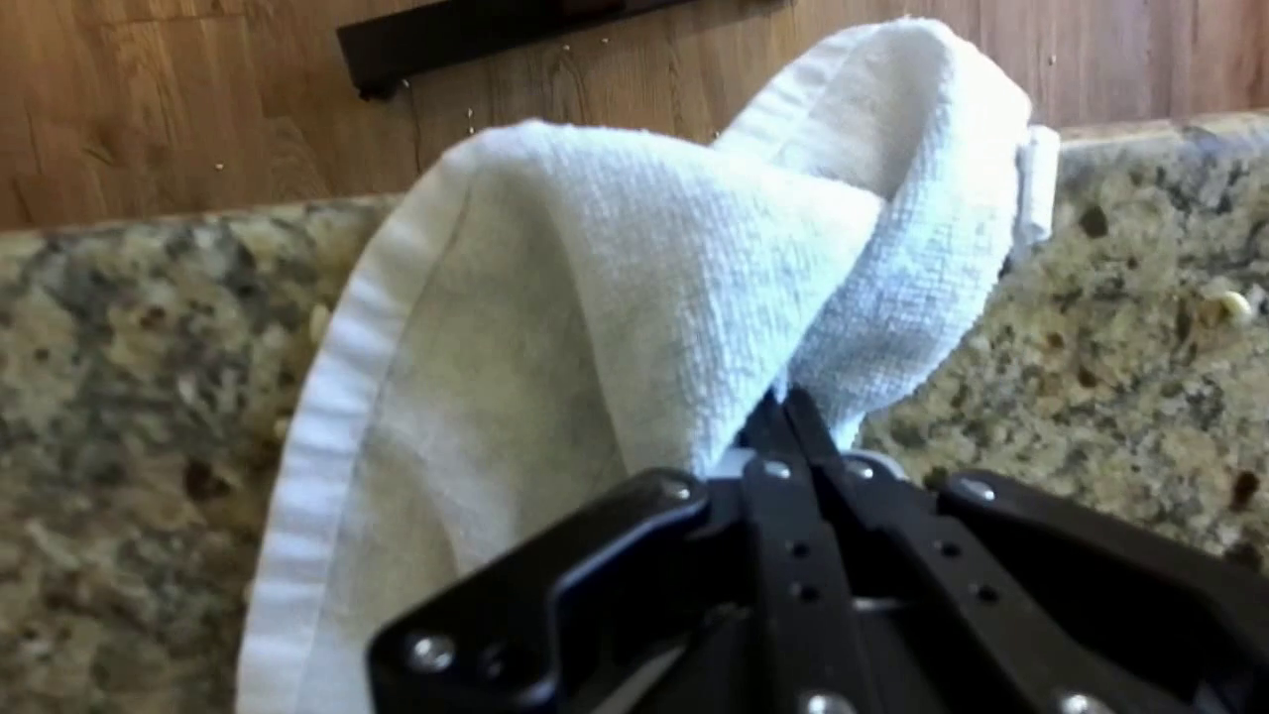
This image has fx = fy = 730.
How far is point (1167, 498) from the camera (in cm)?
19.1
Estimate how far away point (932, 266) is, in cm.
14.8
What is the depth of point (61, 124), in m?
0.972
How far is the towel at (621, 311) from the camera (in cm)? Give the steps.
Actual span ≈ 18.3 cm
Edges: (270, 508), (1019, 90)
Span in pixels = √((1019 - 270)² + (508 - 90)²) = 858 px
Depth = focal length · actual span / span in pixels = 730 · 18.3 / 858 = 15.6 cm
